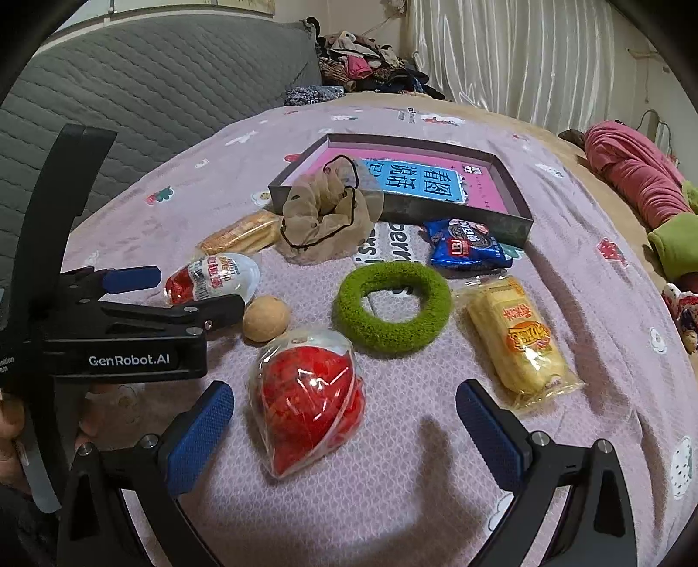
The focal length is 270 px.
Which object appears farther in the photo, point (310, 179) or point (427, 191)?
point (427, 191)

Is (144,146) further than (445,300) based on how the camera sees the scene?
Yes

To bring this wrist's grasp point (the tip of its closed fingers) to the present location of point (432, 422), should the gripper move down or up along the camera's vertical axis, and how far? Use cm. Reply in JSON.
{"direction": "down", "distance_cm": 2.6}

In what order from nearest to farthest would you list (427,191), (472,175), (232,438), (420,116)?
(232,438)
(427,191)
(472,175)
(420,116)

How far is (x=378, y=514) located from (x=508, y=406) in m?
0.09

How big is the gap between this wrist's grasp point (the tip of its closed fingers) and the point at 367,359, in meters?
0.03

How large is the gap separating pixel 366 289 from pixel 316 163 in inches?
11.77

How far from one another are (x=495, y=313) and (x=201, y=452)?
0.17m

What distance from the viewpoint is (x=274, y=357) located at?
10.4cm

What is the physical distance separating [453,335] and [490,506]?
11.0 cm

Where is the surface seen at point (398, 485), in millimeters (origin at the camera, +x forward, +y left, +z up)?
(104, -24, -86)

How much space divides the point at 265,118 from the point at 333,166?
0.63 meters

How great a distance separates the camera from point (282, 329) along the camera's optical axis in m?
0.17

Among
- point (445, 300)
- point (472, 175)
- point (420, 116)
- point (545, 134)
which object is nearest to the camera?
point (445, 300)

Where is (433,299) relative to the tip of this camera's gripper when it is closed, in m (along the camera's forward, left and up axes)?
(0.035, -0.054, 0.040)

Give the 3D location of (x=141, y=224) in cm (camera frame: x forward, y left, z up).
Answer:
(29.4, 30.0, 11.7)

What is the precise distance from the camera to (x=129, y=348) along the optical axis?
79 mm

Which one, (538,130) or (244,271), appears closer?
(244,271)

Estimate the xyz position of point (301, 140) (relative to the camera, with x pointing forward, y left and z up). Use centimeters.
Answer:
(47.0, 9.3, 33.7)

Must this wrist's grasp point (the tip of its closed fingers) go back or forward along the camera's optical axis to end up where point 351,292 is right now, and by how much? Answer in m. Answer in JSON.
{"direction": "forward", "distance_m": 0.044}

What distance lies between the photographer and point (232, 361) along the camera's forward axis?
6.27 inches

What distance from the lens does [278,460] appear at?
89 mm

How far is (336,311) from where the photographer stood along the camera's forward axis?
185 millimetres

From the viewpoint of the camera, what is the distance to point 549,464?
4.9 cm

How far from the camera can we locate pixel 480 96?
160.2 centimetres

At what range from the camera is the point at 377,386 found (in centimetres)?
14.3

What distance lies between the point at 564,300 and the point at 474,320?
103 mm
